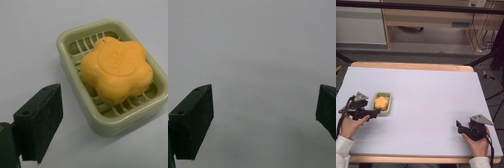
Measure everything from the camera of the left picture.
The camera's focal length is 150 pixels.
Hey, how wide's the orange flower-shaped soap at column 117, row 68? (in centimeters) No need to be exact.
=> 6 centimeters
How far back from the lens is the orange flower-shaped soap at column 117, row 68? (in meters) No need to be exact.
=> 0.13 meters
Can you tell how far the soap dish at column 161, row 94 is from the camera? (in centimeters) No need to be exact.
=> 14 centimeters
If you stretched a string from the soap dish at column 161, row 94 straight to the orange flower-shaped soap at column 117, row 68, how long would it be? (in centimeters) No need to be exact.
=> 5 centimeters
